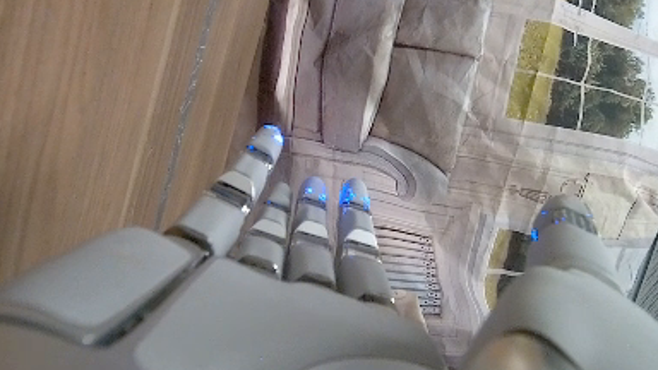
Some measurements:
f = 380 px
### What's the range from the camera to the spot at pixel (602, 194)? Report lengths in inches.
25.4 in

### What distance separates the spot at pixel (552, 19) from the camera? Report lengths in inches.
24.3 in

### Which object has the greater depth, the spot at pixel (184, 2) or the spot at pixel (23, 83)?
The spot at pixel (184, 2)

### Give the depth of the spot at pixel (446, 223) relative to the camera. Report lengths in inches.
28.0 in

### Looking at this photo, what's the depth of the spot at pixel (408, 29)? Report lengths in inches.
25.9 in

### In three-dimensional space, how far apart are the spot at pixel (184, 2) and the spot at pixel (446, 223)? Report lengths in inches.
21.9 in

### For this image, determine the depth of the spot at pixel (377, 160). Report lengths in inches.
27.0 in

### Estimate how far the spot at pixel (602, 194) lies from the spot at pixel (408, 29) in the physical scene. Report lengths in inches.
17.2 in

